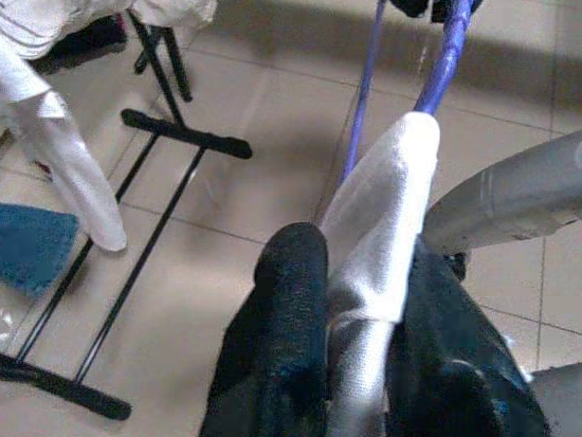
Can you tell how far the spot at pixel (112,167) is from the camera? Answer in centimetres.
Roughly 111.3 centimetres from the viewpoint.
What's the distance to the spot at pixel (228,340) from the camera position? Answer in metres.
I'd estimate 0.069 metres.
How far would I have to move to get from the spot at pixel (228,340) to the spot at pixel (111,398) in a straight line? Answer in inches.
roughly 36.7 inches
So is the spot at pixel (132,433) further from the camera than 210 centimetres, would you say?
no
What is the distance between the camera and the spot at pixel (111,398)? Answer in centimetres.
The depth is 86.6 centimetres.
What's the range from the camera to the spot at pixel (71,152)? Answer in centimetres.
It's about 70.3 centimetres away.
